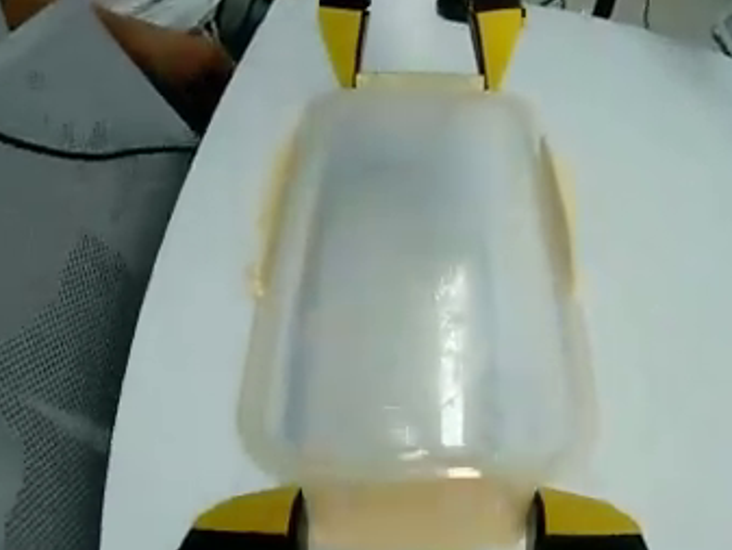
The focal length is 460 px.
<question>What is the distance between the camera and the container at (418, 301)?</question>
<answer>18.0 centimeters</answer>
<question>How far off is point (444, 222) from whoever took this picture?</question>
<answer>19.7 centimeters</answer>
<question>From this vantage point, how far off is point (654, 285)?</question>
<answer>26.8 centimeters</answer>
<question>Which is closest to the camera between point (242, 464) and point (396, 42)?</question>
<answer>Point (242, 464)</answer>
